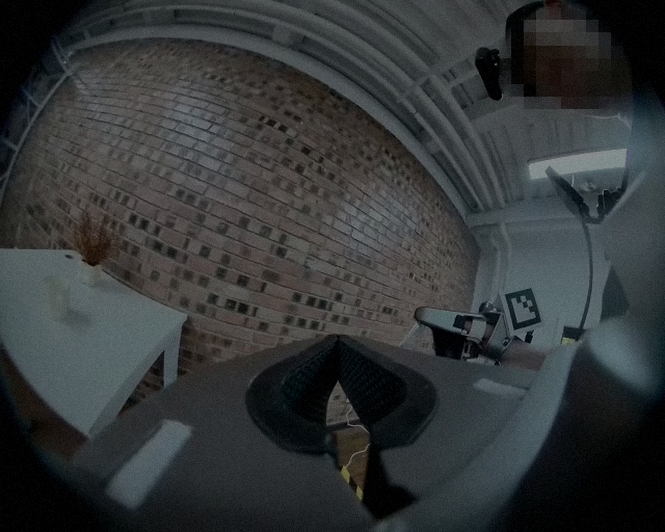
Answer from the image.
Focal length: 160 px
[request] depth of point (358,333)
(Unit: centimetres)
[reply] Around 91.8 centimeters
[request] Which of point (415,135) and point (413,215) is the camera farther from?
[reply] Point (415,135)
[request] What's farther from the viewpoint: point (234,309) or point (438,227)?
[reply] Point (438,227)
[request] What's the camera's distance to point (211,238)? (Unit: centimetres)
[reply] Around 56.1 centimeters
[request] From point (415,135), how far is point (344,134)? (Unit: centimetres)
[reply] Around 114.5 centimeters
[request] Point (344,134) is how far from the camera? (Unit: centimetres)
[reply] Around 82.7 centimeters
